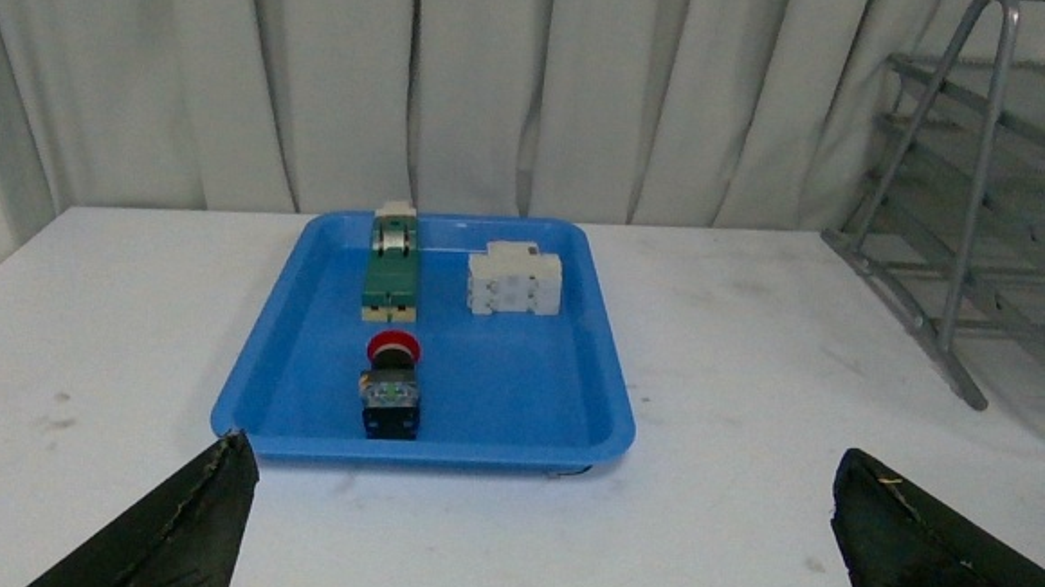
Q: width of the white connector near (514, 276) (centimetres)? Digits only.
A: 7.5
Q: Quick one: depth of the white connector near (514, 276) (centimetres)? Digits only.
A: 59.1
Q: how far away is the white connector near (514, 276) from the blue tray near (523, 389)
Measure in centimetres. Digits only.
A: 10.5
